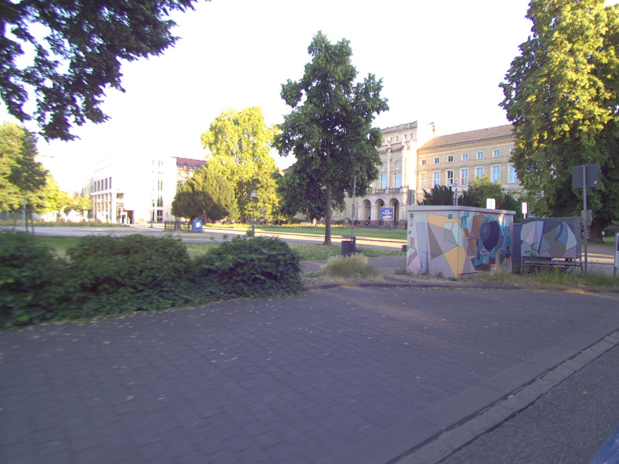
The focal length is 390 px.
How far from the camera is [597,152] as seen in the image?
29029mm

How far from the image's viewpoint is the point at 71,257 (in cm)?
611

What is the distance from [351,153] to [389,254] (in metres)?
5.82

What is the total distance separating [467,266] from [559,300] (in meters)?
2.32

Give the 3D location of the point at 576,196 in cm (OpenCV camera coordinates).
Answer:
(2223, -284, 3194)

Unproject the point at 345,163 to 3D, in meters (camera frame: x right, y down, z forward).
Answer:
(1.63, -2.98, 17.70)

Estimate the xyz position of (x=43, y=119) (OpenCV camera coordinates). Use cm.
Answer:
(-713, -291, 1067)

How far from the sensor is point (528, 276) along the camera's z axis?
9604 millimetres

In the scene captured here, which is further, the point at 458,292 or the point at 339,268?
the point at 339,268

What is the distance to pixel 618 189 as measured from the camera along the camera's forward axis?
29638 mm

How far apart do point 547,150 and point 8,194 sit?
78019 millimetres

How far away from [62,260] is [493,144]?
80951 mm

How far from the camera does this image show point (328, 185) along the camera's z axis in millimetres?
17909

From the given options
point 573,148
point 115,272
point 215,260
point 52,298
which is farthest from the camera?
point 573,148

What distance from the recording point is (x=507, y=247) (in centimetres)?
1072

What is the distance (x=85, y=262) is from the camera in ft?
18.7

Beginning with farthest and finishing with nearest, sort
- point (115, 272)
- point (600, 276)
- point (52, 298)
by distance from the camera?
point (600, 276) > point (115, 272) > point (52, 298)

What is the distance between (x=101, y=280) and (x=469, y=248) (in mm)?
7864

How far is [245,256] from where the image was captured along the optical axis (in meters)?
7.10

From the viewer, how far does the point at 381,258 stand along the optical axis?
13808 millimetres

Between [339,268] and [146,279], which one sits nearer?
[146,279]

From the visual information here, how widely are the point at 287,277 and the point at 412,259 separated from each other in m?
4.18
